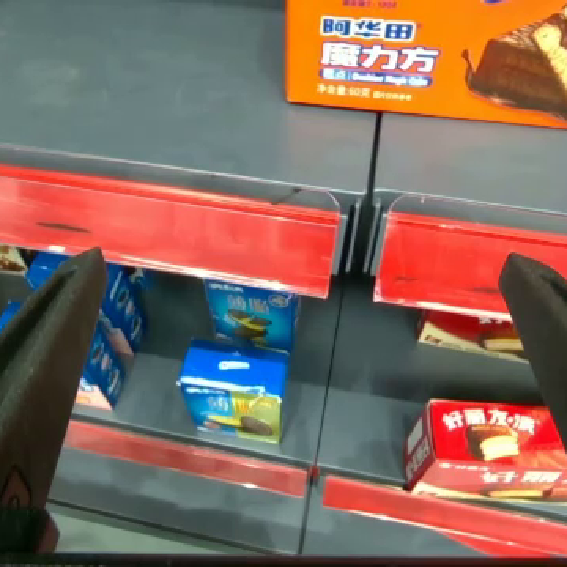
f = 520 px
Suppose the fingers open to 20 centimetres. Is the blue box at 232,380 too wide to slip between them? Answer yes or no.

no

If the robot picked up the cracker box at 484,448, would it need to carry it left or right to reach the blue box at 232,380?

left

